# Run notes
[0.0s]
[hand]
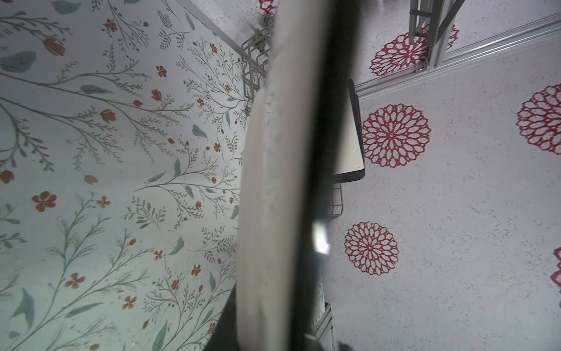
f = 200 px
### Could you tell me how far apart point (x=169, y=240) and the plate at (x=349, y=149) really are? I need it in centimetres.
33.4

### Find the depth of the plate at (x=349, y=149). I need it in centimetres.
36.5

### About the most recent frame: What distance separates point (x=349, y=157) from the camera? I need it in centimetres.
36.9

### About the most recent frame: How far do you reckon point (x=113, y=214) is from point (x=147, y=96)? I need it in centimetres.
15.7

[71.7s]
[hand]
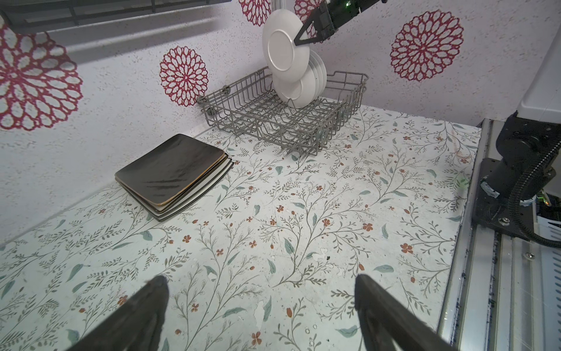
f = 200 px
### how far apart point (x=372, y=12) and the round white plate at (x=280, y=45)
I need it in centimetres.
33.1

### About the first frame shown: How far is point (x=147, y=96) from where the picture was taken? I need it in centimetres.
28.1

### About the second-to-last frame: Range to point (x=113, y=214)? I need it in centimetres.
23.2

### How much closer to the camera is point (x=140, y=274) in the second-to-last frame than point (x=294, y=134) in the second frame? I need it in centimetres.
38.4

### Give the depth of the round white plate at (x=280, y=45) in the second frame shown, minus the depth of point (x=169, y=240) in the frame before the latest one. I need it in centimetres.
28.4

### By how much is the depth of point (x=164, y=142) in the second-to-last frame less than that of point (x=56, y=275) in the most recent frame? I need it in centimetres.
7.7

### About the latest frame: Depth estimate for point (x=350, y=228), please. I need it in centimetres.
36.8

